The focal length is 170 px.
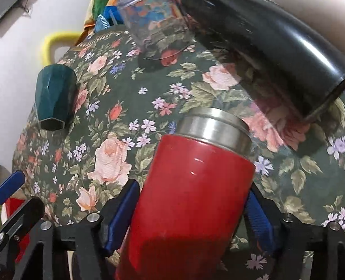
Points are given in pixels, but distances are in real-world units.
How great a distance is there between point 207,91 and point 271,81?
6.2 centimetres

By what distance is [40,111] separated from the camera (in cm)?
19.0

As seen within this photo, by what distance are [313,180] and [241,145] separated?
71mm

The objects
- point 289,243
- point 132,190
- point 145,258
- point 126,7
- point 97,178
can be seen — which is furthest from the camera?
point 97,178

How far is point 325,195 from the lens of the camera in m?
0.09

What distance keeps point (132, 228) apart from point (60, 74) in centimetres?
24.0

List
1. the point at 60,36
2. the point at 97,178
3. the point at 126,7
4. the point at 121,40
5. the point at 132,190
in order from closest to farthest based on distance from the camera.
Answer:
1. the point at 132,190
2. the point at 126,7
3. the point at 97,178
4. the point at 121,40
5. the point at 60,36

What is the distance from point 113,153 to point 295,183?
0.17 m

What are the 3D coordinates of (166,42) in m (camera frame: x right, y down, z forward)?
(-0.008, -0.108, 0.173)

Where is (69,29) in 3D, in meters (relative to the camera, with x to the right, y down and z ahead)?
(-0.870, -0.888, 1.033)

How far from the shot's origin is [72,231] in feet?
0.23

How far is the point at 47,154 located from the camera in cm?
24.0

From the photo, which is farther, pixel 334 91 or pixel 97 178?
pixel 97 178

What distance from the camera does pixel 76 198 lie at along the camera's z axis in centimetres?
18.0

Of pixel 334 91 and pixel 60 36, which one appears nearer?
pixel 334 91

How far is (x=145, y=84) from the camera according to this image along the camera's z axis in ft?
0.61

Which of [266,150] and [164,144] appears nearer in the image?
[164,144]

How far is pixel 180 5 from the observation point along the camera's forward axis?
157mm

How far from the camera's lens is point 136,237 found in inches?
3.27

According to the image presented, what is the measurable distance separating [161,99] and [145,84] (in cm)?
3.3

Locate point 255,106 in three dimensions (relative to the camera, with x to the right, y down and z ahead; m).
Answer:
(0.068, -0.027, 0.130)

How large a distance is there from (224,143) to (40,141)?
337 millimetres

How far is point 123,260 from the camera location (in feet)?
0.28
